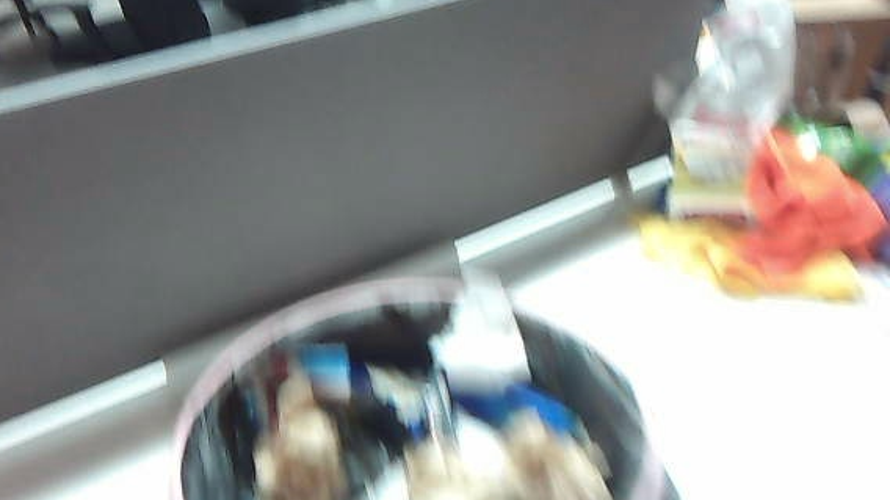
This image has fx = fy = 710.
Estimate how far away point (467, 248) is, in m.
0.929
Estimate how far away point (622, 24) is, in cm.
85.0
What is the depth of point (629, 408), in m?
0.380
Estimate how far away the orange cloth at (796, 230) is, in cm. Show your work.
True size ≈ 14.7 cm
Edges: (771, 272), (837, 165)
Size in the image = √((837 - 771)² + (272 - 165)²) = 126 px
Distance = focal length · true size / size in the image = 710 · 14.7 / 126 = 82.8 cm
